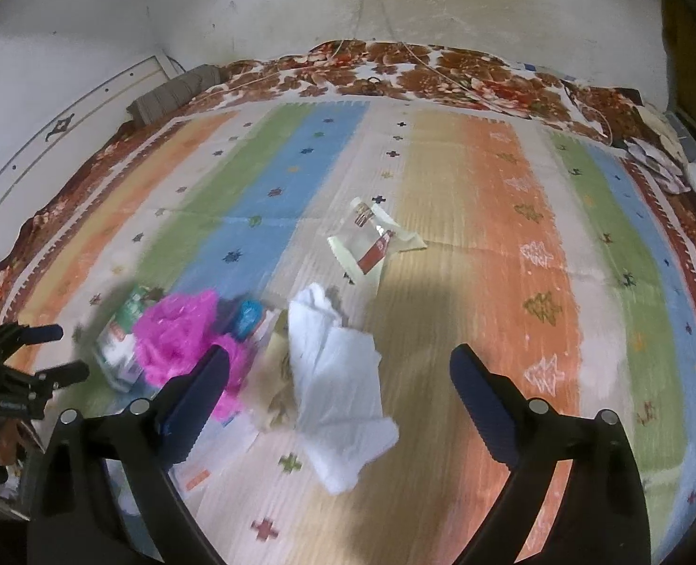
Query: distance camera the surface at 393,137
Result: roughly 17.4in
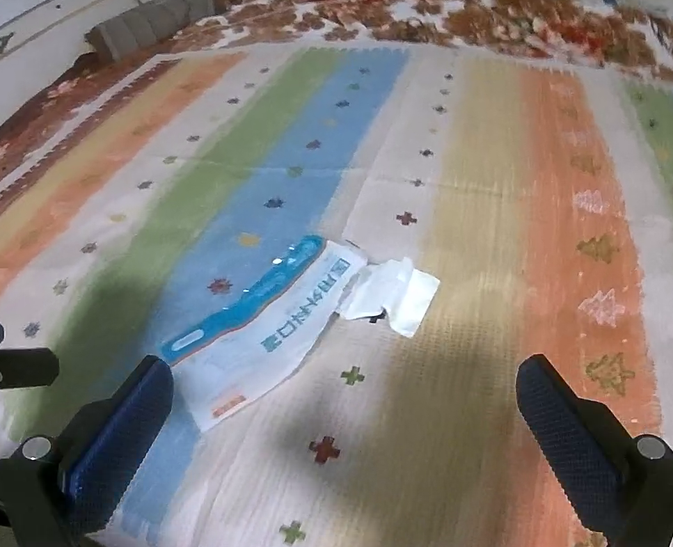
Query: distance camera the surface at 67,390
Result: roughly 12.5in
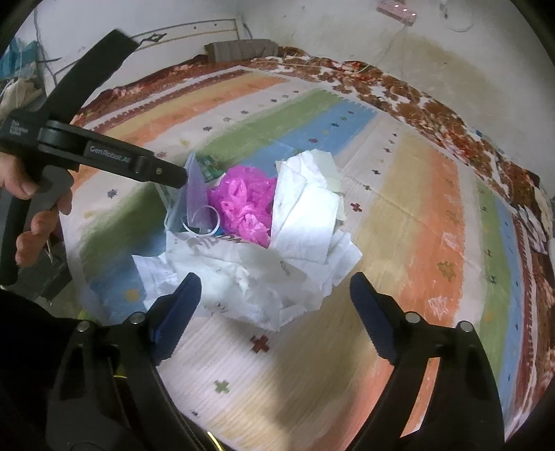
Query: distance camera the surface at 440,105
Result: roughly 25.1in
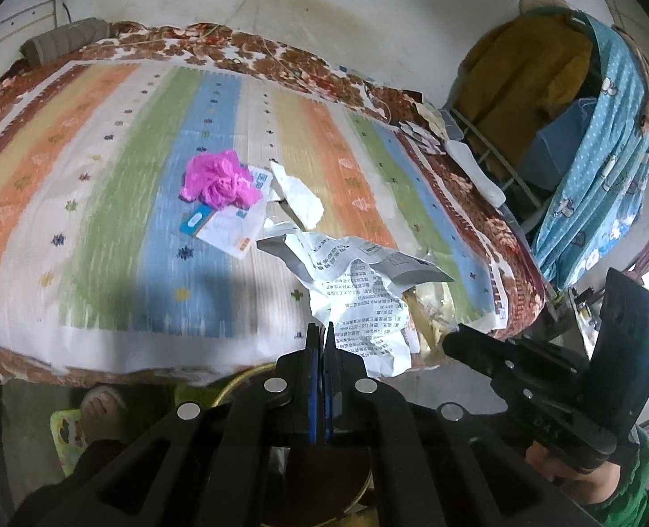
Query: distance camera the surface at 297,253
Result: roughly 4.8in
